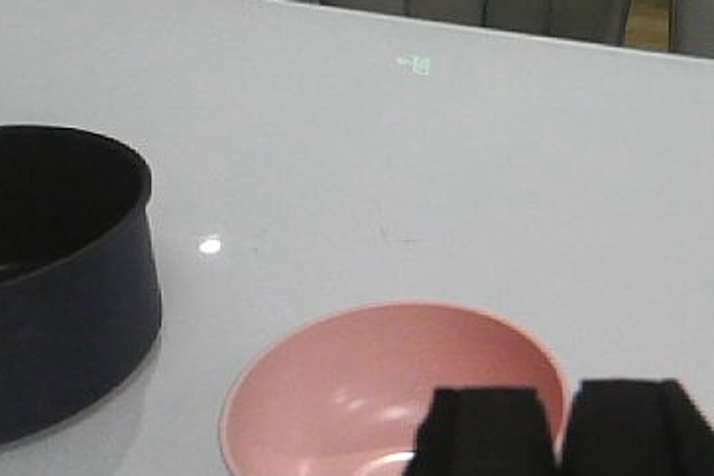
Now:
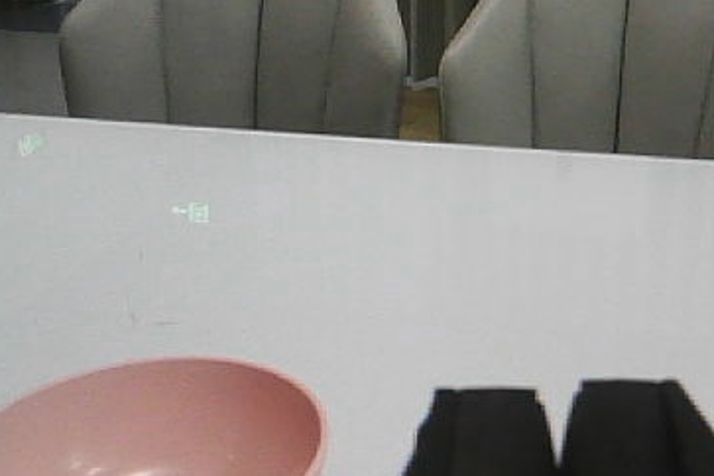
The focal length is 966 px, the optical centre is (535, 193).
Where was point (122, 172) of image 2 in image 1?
[369, 69]
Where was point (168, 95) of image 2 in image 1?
out of view
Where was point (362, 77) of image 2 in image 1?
out of view
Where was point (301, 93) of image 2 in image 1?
out of view
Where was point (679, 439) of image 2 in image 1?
on the gripper
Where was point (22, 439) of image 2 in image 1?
[295, 373]
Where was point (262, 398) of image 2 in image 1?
[503, 355]
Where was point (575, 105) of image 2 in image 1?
out of view
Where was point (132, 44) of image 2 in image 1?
out of view
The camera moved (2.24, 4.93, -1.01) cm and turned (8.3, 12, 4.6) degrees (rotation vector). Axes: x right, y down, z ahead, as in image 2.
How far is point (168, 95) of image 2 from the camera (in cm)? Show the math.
In image 1: out of view, so can't triangulate
Depth by eye ≈ 133.3 cm
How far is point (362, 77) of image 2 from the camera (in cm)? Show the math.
In image 1: out of view, so can't triangulate
Depth by eye ≈ 126.4 cm
